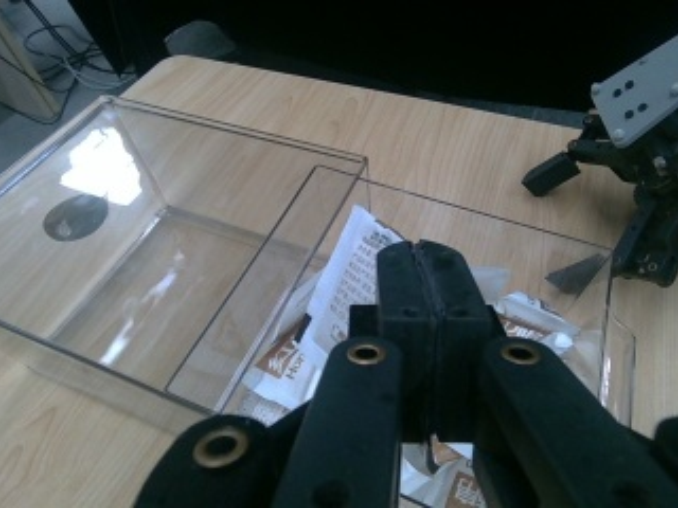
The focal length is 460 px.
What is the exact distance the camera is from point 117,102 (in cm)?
30.5

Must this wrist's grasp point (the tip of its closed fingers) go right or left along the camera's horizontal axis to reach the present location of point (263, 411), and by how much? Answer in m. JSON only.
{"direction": "left", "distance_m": 0.055}

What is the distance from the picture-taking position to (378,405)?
0.202 feet

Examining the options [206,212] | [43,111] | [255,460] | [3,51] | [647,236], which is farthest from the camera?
[43,111]

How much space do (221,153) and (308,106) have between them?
191 mm

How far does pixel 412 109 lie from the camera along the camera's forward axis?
0.45 m

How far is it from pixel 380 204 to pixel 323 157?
0.04m

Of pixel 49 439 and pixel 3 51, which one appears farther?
pixel 3 51

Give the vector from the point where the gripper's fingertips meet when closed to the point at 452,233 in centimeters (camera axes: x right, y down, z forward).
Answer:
(4.7, -1.9, 14.3)

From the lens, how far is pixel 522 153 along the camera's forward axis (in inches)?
15.88

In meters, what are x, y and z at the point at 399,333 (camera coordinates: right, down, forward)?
(0.011, 0.014, 0.080)

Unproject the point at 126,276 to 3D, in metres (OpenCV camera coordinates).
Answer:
(-0.160, 0.017, 0.357)

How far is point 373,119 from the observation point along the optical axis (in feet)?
1.47

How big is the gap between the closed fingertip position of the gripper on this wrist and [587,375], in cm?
15.2

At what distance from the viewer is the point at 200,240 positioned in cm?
37.2

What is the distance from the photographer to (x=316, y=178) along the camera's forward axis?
25.5 cm

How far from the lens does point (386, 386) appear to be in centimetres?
6.5

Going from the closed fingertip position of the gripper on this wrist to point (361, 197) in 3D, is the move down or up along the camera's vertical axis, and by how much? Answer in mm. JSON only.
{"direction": "up", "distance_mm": 38}

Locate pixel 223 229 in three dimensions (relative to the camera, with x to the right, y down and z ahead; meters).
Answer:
(-0.092, -0.020, 0.377)

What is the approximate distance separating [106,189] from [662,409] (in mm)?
391

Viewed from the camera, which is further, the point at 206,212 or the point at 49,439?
the point at 206,212

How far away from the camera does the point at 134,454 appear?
0.28m

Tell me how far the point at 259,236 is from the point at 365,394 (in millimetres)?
315

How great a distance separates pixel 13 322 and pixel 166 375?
0.10 meters

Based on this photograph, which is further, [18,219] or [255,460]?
[18,219]

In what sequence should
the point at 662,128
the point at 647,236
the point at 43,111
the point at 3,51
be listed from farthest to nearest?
the point at 43,111 → the point at 3,51 → the point at 647,236 → the point at 662,128

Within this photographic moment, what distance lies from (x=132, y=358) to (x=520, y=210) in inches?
12.09
